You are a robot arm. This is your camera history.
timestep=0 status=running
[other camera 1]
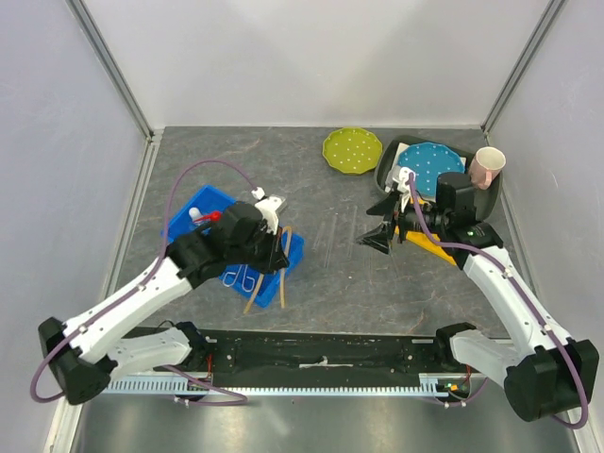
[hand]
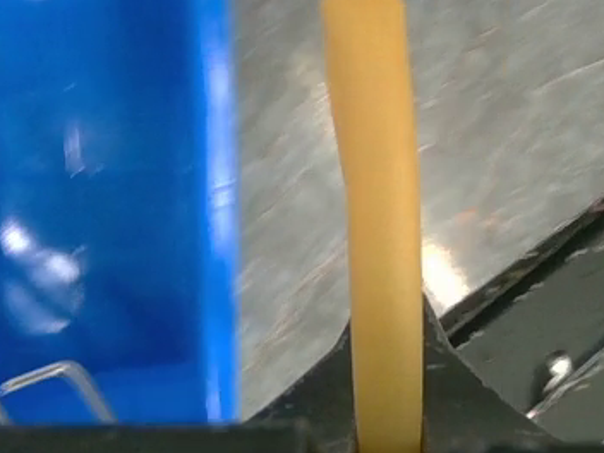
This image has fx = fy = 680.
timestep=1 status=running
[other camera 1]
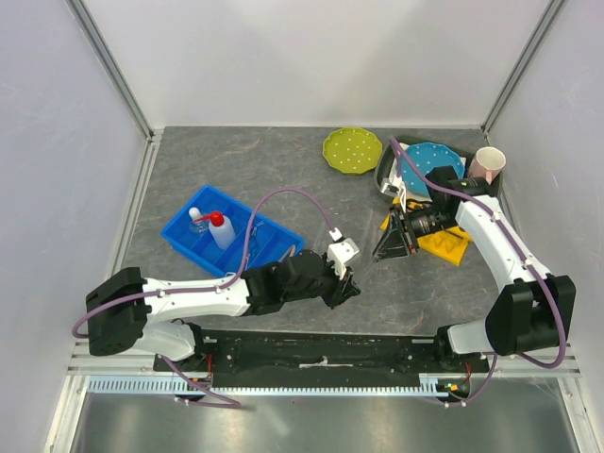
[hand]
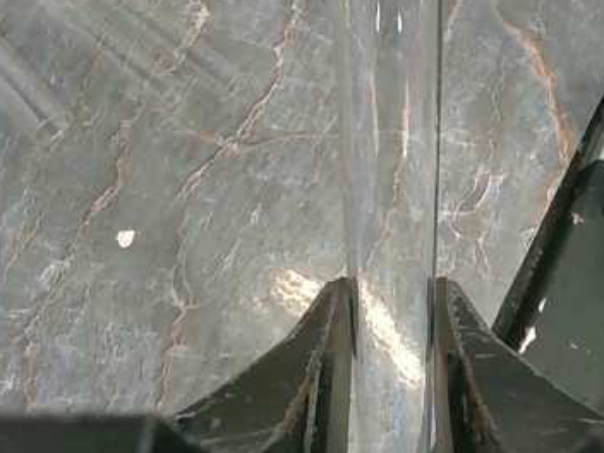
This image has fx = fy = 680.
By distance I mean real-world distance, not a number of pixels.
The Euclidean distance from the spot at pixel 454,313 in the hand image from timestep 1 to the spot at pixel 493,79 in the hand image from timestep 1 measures 223 millimeters.
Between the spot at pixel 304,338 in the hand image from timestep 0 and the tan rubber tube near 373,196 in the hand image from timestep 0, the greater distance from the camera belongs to the spot at pixel 304,338 in the hand image from timestep 0.
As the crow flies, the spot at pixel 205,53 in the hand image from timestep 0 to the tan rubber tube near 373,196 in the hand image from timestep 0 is 169 millimeters.
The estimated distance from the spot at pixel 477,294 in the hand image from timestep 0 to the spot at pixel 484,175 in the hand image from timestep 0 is 65 millimeters.
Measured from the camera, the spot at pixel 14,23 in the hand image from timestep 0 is 281 millimeters away.
